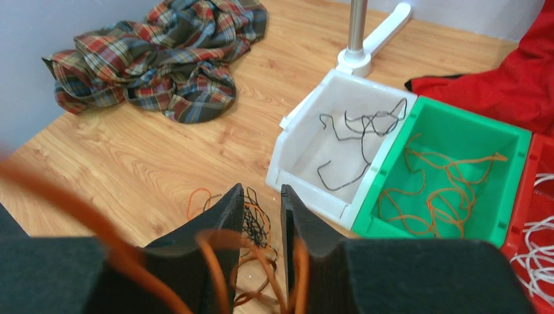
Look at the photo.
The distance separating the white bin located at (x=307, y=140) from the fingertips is 26 centimeters.
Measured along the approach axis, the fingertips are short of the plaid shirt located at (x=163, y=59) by 35 centimeters.
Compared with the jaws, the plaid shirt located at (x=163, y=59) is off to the left.
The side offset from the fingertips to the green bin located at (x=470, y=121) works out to 23 centimeters right.
